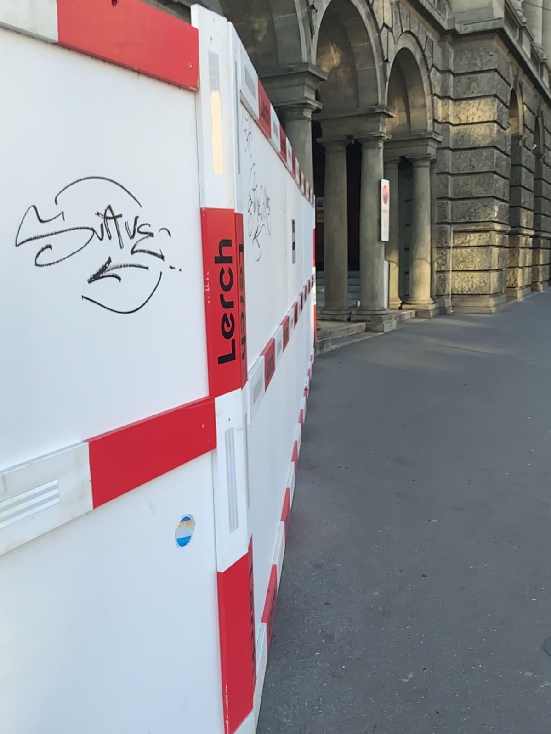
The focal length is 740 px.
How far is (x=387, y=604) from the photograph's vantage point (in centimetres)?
315

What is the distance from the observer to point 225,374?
2055mm

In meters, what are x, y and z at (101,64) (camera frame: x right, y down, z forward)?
(-0.36, -0.63, 1.52)

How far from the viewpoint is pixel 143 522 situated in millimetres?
1749

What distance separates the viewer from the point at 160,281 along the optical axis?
1766 mm

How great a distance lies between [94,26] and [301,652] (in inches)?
88.3

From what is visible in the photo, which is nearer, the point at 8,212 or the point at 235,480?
the point at 8,212

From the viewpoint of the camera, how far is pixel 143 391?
1.71 metres

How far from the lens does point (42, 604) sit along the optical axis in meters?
1.46

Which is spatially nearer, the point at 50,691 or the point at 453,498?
the point at 50,691

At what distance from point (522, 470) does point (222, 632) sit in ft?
10.7

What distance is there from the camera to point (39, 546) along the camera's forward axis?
4.75 feet

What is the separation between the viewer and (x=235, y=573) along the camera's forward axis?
2.13 metres

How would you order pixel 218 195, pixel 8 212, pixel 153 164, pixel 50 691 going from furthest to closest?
pixel 218 195 > pixel 153 164 > pixel 50 691 > pixel 8 212

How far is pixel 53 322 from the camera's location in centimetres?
145

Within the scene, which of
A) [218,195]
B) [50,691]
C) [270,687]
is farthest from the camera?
[270,687]

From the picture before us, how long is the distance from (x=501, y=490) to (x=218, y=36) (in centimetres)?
340

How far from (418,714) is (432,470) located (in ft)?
8.39

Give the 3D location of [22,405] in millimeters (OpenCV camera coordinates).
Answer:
(-473, 71, 1381)

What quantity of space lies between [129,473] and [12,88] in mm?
840

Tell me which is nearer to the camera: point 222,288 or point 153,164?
point 153,164

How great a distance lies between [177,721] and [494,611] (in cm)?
164

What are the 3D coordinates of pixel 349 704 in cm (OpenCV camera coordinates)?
(25, 112, 248)
